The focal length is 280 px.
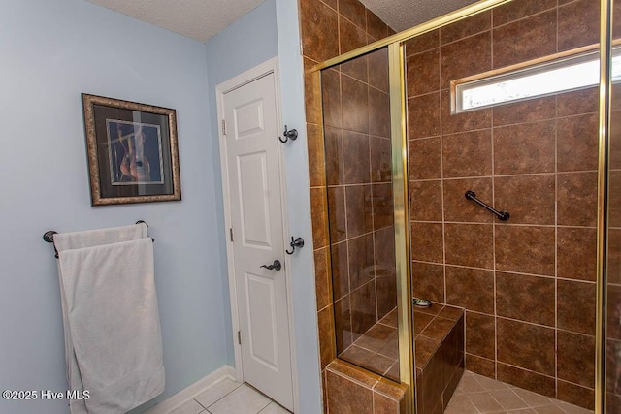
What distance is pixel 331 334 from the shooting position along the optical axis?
1.55 m

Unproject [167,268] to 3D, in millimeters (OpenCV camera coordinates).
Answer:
(-932, 398, 1820)

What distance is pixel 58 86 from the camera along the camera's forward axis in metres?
1.41

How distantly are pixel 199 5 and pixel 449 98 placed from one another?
1743 mm

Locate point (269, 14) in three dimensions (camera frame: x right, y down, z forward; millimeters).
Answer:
(-242, -1131, 1638)

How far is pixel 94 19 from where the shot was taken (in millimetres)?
1521

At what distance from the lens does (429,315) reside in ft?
6.63

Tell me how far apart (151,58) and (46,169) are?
88cm

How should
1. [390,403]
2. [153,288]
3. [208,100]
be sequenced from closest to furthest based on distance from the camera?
[390,403]
[153,288]
[208,100]

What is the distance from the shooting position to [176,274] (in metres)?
1.86

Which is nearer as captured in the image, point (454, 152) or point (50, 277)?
point (50, 277)

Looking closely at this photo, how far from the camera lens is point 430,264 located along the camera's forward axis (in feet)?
7.28

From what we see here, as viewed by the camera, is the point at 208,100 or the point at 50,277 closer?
the point at 50,277

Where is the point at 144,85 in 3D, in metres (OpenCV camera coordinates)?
(-1.02, -0.74, 1.71)

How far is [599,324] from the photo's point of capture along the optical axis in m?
0.91

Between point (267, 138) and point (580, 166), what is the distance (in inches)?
71.8

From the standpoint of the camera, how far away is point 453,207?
2076 millimetres

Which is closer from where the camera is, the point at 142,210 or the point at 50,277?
the point at 50,277

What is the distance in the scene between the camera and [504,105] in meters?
1.82

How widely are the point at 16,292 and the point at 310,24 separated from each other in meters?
1.90

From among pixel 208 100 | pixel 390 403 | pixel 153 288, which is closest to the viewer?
pixel 390 403

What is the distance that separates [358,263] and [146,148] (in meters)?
1.44

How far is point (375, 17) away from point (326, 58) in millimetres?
741
